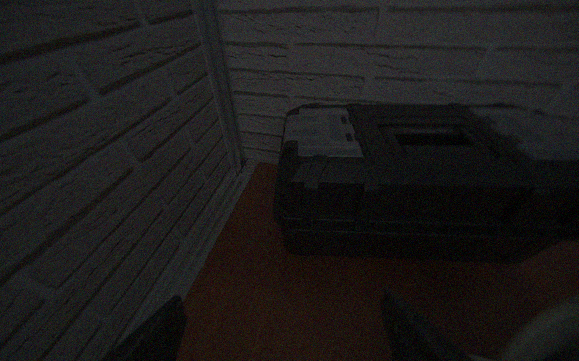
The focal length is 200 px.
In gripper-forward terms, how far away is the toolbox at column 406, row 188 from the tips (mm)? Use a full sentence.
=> Depth-wise, along the approach, the toolbox at column 406, row 188 lies in front of the fingers by 145 mm.
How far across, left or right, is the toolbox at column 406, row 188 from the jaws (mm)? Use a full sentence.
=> To line the gripper up with the toolbox at column 406, row 188, it needs to move 140 mm right.
